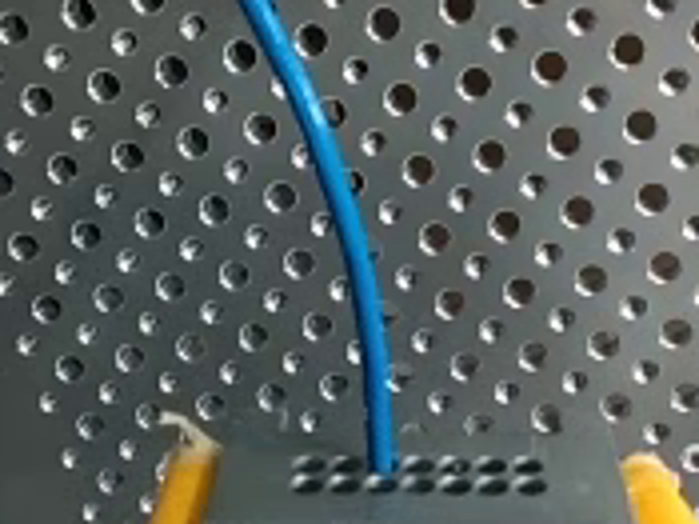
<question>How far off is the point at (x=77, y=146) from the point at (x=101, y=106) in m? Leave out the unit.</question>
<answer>0.014</answer>
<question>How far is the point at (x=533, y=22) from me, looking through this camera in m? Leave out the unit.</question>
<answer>0.308</answer>
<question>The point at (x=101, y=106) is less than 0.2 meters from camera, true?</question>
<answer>No.</answer>
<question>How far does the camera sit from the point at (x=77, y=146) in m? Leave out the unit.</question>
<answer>0.343</answer>
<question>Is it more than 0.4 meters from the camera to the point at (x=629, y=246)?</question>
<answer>No.</answer>
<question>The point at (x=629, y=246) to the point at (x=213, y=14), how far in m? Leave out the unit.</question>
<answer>0.128</answer>
